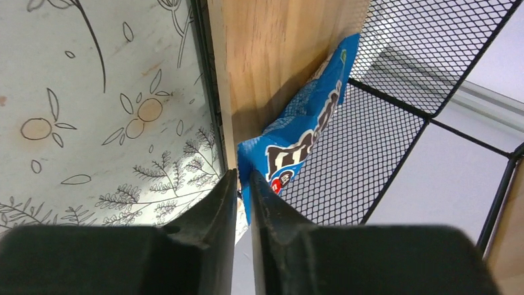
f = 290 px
### remaining fingertip advance to the blue candy bag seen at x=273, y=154, in centimetres? Tell me briefly.
1.2 cm from the fingertips.

### Q: lateral offset of the blue candy bag from the end effector's fingertips. In centimetres, please. Tell me briefly.
Best guess: 1.7 cm right.

